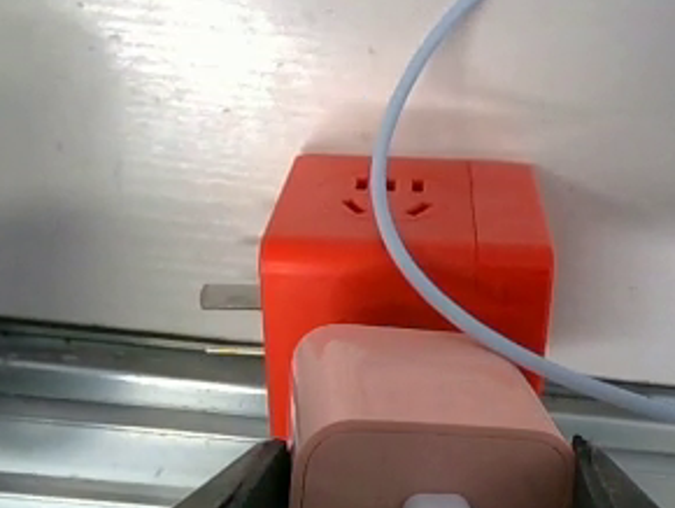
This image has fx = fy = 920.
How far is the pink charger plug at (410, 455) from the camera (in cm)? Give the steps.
Real size: about 4.1 cm
Endpoints: (295, 453), (574, 458)
Apparent size = sqrt((574 - 295)^2 + (458 - 453)^2) = 279 px
Depth = focal length * real size / apparent size = 920 * 4.1 / 279 = 13.5 cm
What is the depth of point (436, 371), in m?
0.153
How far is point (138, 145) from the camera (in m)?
0.225
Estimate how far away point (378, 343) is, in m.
0.163
